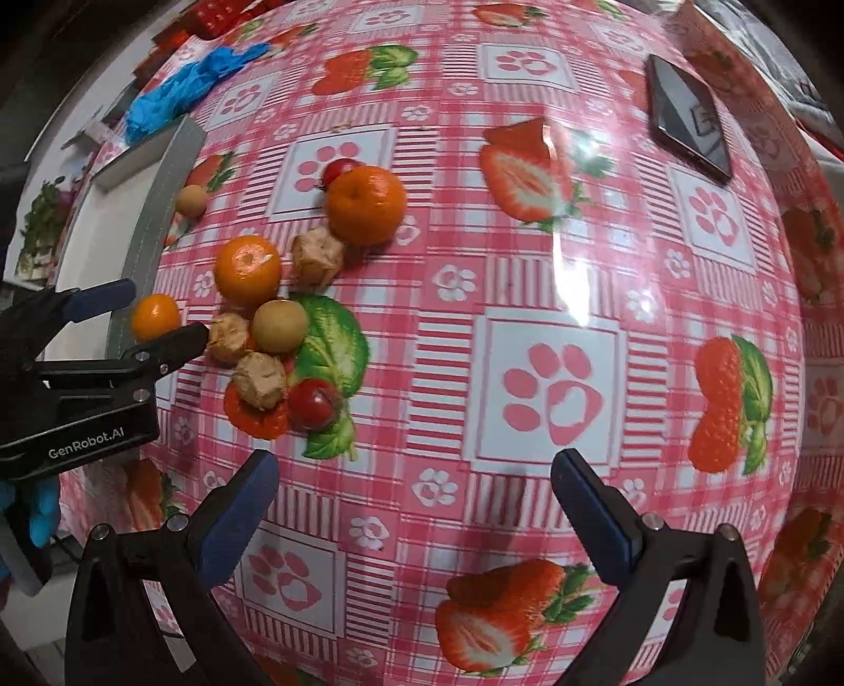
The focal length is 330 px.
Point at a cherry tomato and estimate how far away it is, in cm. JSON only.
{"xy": [315, 401], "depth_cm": 13.5}
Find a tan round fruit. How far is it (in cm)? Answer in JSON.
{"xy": [279, 322], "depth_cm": 13.9}
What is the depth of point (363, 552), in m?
0.142
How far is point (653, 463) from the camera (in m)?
0.124
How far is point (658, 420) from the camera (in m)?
0.126
